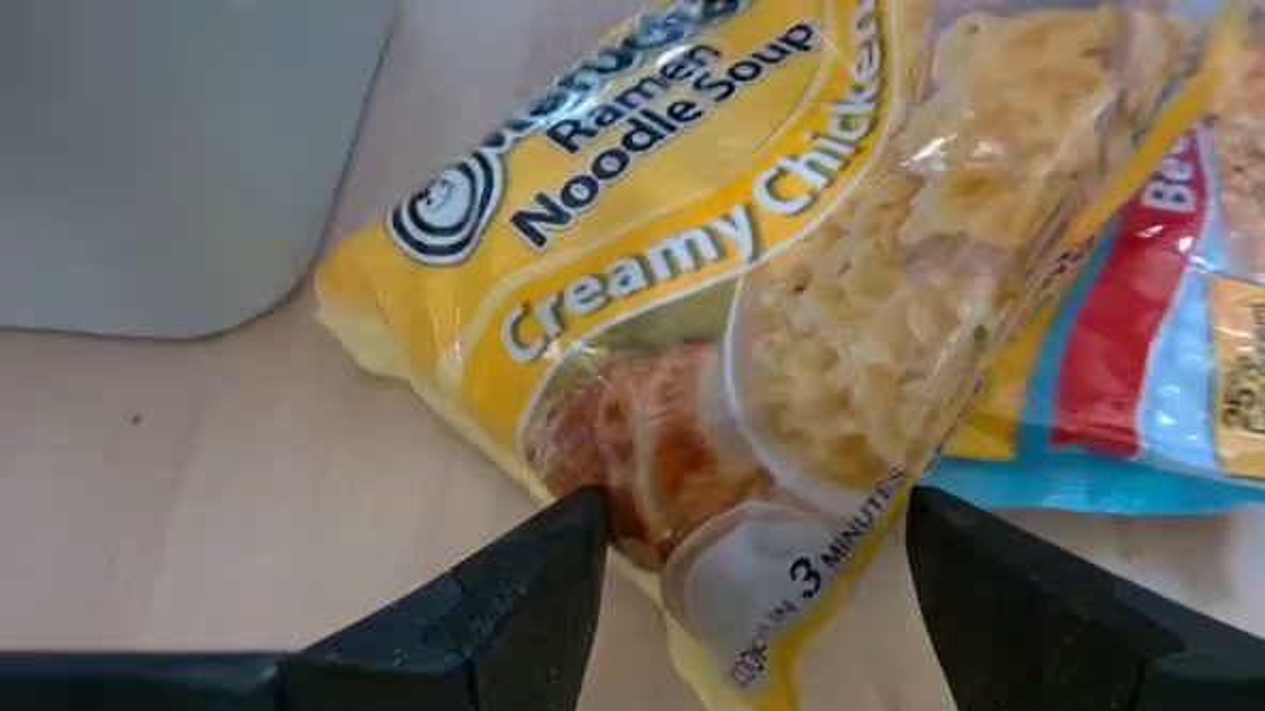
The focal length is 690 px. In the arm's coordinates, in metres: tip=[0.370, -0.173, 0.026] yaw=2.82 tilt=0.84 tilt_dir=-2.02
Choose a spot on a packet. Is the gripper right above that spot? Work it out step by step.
Packet: at (738, 609)
Spot straight below the gripper: (753, 512)
Offset right in the image ≈ -0.003 m
Offset up in the image ≈ -0.015 m
Image right, in the arm's axes = (cos(yaw), sin(yaw)) = (cos(2.82), sin(2.82)) = (-0.949, 0.316)
Image up, in the arm's axes = (-sin(yaw), cos(yaw)) = (-0.316, -0.949)
Move = offset right * image right + offset up * image up = -0.003 * (-0.949, 0.316) + (-0.015) * (-0.316, -0.949) = (0.008, 0.013) m
New position = tip + move = (0.370, -0.173) + (0.008, 0.013) = (0.378, -0.160) m
Length of the move = sqrt(0.008^2 + 0.013^2) = 0.015 m
Lined up (within 0.02 m)? 0.015 < 0.02, so yes
